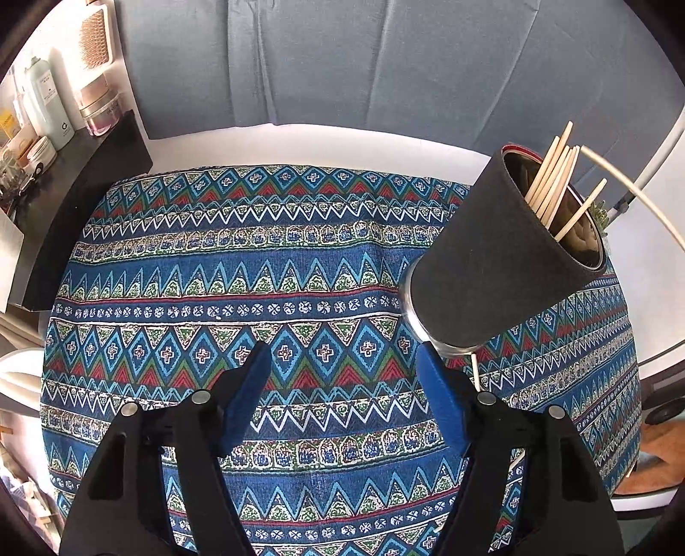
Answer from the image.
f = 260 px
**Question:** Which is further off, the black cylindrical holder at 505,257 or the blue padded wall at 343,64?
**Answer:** the blue padded wall

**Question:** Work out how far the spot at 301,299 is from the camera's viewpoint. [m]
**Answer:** 0.245 metres

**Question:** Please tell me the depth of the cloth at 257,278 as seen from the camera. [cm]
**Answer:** 24.8 centimetres

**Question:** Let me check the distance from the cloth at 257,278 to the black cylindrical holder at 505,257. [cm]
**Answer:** 21.2 centimetres

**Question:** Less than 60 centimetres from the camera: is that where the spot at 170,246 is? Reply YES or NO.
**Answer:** YES

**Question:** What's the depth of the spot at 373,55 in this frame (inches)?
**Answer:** 10.1 inches

